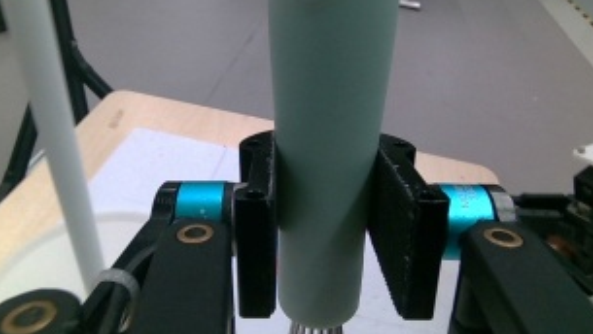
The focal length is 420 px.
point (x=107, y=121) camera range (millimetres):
580
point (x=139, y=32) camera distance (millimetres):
2026
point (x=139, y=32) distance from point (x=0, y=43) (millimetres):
595
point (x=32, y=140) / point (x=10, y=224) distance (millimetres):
930
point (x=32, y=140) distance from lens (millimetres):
1218
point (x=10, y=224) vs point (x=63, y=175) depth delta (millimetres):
182
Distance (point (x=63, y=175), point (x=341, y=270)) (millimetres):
212
